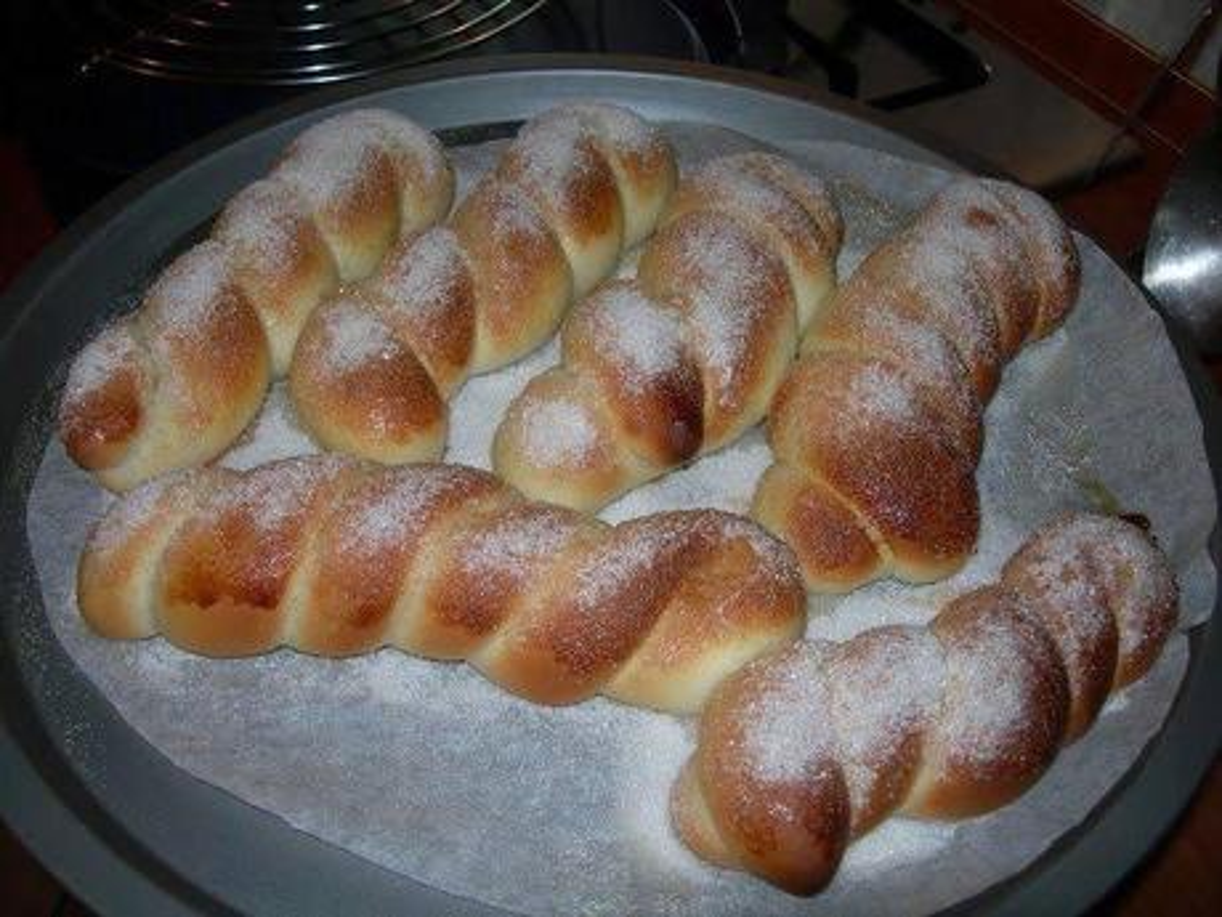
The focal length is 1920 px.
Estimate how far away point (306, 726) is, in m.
0.50
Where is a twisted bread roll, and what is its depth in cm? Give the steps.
Location: (439, 580)
Opposite edges: (88, 543), (800, 612)
Apparent size = sqrt((800 - 88)^2 + (612 - 543)^2) = 715 px
Real size ≈ 18.5 cm
Distance = focal length * real size / apparent size = 1920 * 18.5 / 715 = 49.7 cm
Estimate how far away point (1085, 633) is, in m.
0.49
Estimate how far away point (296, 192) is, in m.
0.57
